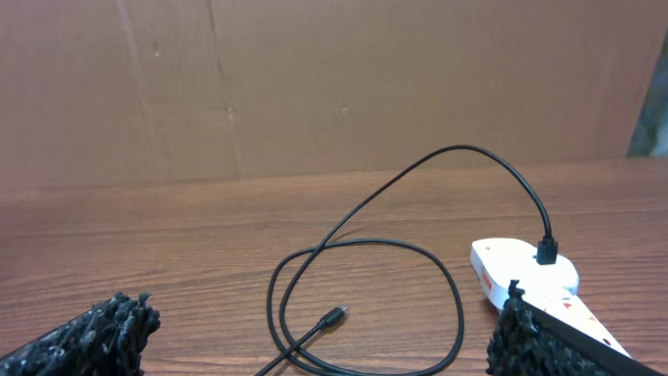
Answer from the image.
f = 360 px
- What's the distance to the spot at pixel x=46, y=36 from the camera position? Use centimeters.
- 55.0 cm
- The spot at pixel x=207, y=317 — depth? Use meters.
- 0.347 m
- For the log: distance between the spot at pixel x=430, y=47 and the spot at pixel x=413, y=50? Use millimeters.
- 25 mm
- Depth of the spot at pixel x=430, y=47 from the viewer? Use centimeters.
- 54.7 cm
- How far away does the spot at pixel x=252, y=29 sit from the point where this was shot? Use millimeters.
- 541 mm
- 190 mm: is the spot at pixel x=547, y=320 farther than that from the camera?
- No
